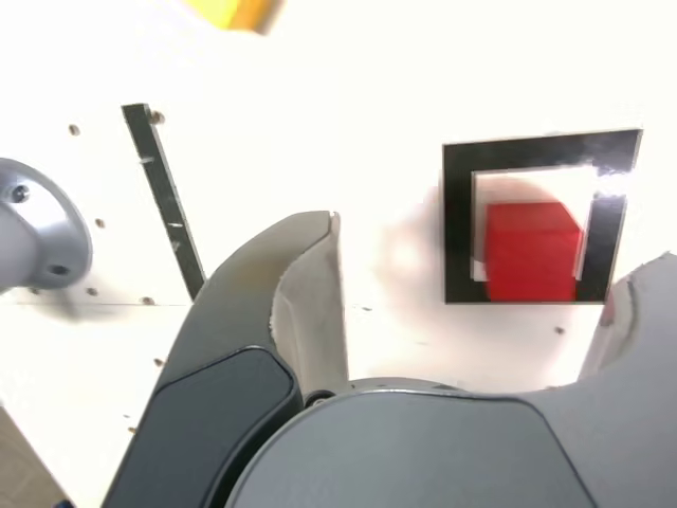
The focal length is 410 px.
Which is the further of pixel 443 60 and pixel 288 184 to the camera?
pixel 288 184

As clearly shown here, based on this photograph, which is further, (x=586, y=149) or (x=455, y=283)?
(x=455, y=283)

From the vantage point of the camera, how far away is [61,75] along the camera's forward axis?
251mm

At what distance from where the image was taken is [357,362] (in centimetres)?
31.6

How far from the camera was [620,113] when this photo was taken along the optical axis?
203 mm

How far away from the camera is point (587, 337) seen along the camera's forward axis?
267 millimetres

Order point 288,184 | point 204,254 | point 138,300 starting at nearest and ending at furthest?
1. point 288,184
2. point 204,254
3. point 138,300

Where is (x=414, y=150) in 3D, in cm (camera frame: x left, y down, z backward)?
(-4.4, -5.8, -23.1)

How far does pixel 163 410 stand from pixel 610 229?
0.250m

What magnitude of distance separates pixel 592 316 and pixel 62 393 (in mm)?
479

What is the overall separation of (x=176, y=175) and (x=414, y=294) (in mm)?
176

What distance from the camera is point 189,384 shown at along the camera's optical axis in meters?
0.069

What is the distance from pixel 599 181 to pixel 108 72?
28.7cm

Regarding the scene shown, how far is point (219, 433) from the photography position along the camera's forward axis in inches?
2.43

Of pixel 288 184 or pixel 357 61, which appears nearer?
pixel 357 61

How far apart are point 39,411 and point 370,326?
15.49 inches

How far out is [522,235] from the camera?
20.1 cm

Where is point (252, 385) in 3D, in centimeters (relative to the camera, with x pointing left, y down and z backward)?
(1.4, 2.2, -6.8)

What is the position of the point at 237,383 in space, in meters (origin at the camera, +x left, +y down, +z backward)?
(0.016, 0.021, -0.068)

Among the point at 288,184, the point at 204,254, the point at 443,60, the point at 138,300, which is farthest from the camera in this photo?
the point at 138,300

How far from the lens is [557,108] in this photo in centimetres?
20.7

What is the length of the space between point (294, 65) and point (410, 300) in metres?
0.162

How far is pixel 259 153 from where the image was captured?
0.821 ft
